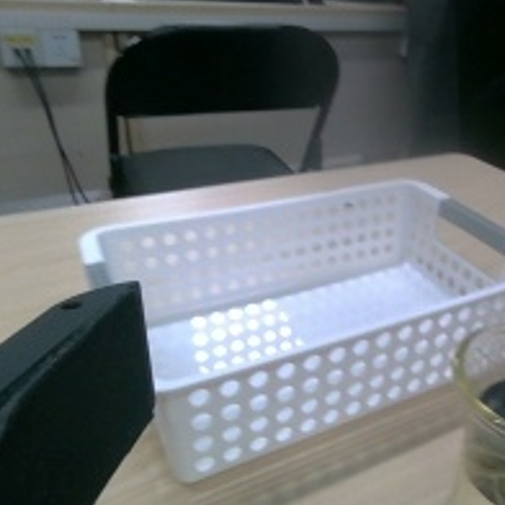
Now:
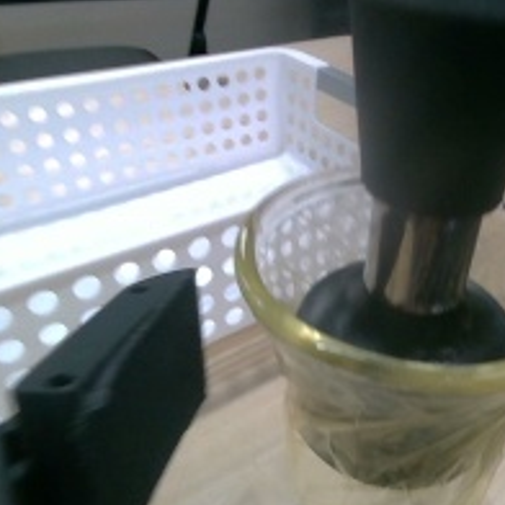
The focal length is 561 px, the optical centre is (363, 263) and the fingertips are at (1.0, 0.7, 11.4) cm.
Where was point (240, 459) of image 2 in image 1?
out of view
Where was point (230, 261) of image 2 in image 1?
[379, 357]
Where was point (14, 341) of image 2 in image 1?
[236, 404]
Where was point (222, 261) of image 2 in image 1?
[374, 357]
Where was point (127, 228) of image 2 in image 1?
[283, 319]
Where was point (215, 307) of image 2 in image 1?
[361, 392]
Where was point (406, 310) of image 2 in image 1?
out of view
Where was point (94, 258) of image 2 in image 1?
[293, 352]
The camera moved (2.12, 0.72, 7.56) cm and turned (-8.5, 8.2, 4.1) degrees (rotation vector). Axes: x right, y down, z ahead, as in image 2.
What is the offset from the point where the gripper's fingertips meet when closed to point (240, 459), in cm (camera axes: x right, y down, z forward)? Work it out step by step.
In image 1: out of view, so can't triangulate
Depth: about 21.2 cm
Right of the camera = (x - centre x) * depth / focal length = (240 - 363) * 21.2 / 561 = -4.6 cm
Down from the camera = (y - centre y) * depth / focal length = (459 - 263) * 21.2 / 561 = 7.4 cm
From the fingertips = (right, down, depth) - fingertips = (-4.6, 7.4, 21.2) - (1.0, 0.7, 11.4) = (-5.6, 6.7, 9.8) cm
If I closed now, would that point be between the fingertips? no
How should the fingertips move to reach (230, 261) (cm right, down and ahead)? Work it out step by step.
In image 1: (379, 357)
Lens distortion: small
Corrected for the turn = (379, 357) rotated by (8.5, -8.2, -4.1) degrees = (302, 275)
Disparity in x = 302 - 230 = 72 px
Pixels from centre = 302 - 363 = -61 px
Depth = (focal length * move right - pixels from centre * move ahead) / disparity = (561 * 2.12 - (-61) * 7.56) / 72 = (1189.32 - (-461.16)) / 72 = 1650.48 / 72 = 22.9 cm
Right of the camera = (x - centre x) * depth / focal length = (230 - 363) * 22.9 / 561 = -5.4 cm
Down from the camera = (y - centre y) * depth / focal length = (261 - 263) * 22.9 / 561 = -0.1 cm
From the fingertips = (right, down, depth) - fingertips = (-5.4, -0.1, 22.9) - (1.0, 0.7, 11.4) = (-6.4, -0.8, 11.5) cm
If I closed now, would that point be between the fingertips? no
